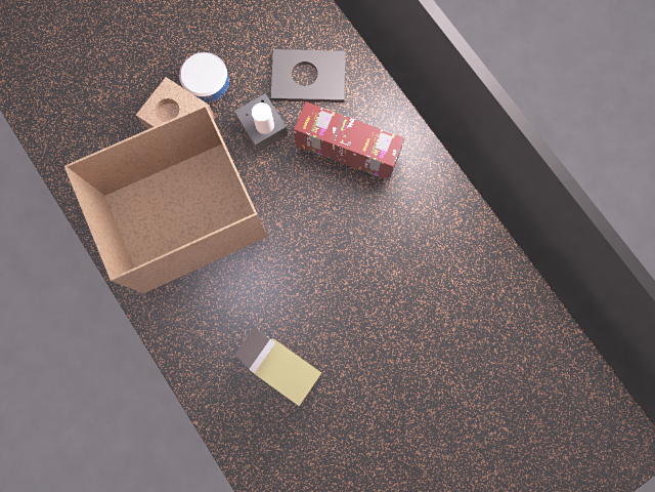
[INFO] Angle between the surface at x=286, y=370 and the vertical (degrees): 90
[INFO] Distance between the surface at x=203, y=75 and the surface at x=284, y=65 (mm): 147
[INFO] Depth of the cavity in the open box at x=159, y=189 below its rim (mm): 158
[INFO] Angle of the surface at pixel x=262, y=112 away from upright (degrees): 90
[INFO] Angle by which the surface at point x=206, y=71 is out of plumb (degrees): 90
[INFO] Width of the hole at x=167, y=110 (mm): 43
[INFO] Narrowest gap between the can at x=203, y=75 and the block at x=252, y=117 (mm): 51
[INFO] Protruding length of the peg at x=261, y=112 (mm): 57
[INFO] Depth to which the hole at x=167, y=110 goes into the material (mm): 19
